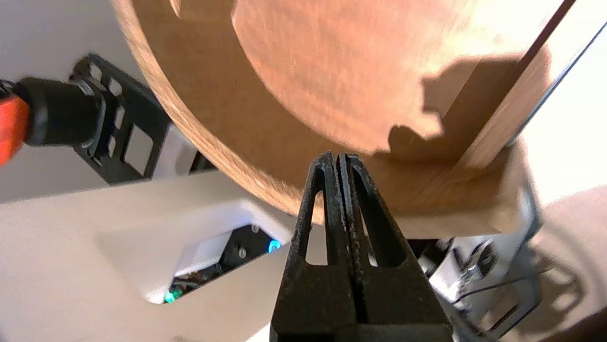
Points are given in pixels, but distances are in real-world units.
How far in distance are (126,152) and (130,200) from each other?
0.262 m

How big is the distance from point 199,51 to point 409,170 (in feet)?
0.670

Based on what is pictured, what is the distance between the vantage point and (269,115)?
293mm

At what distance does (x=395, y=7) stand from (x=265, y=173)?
15.2cm

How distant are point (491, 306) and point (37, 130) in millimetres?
686

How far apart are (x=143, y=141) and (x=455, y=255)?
0.442 meters

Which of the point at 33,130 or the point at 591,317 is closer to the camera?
the point at 33,130

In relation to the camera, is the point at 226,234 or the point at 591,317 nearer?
the point at 226,234

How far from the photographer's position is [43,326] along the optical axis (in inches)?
5.36

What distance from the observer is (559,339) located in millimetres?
673

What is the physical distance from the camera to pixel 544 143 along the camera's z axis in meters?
0.616

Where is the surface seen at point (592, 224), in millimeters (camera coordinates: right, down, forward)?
(541, 99, 610)

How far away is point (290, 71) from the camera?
0.300m

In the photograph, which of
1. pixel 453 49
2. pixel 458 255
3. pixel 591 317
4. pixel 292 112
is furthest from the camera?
pixel 591 317

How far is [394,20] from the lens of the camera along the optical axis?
0.790 feet

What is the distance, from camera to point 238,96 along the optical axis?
0.953 ft

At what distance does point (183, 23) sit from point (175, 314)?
0.782ft

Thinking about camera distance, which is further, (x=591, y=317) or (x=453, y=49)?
(x=591, y=317)

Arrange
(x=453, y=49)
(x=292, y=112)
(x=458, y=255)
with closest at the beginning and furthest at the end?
1. (x=453, y=49)
2. (x=292, y=112)
3. (x=458, y=255)

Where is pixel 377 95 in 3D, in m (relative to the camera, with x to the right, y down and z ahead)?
(0.058, -0.060, 0.260)

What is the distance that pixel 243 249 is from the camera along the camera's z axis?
1.262 feet

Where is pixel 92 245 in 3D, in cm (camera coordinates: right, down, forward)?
(-12.0, 4.2, 18.3)

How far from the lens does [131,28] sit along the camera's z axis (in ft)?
0.806
